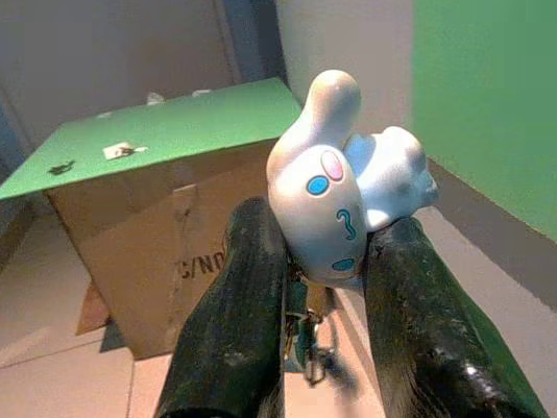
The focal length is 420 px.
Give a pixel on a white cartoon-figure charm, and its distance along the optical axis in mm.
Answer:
(336, 188), 84 mm

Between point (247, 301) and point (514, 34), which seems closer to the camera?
point (247, 301)

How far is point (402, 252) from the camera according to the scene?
0.079m

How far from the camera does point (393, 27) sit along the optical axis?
392mm

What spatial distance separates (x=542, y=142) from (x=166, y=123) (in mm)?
806

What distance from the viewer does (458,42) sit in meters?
0.280

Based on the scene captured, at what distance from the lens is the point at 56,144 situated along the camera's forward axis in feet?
3.101

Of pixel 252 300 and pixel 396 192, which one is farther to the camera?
pixel 396 192

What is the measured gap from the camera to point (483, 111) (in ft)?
0.887

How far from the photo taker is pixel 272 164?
9.3 cm

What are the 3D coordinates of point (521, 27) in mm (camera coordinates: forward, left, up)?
(222, -132, 99)

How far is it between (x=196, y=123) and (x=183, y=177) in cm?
15.9

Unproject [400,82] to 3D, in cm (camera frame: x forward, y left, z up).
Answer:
(40.7, -11.9, 12.4)

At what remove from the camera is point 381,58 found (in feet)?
1.435

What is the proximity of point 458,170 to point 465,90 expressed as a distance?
64mm

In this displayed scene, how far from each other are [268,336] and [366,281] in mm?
36

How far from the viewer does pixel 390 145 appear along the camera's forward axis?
88 millimetres

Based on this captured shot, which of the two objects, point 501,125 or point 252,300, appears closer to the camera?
point 252,300
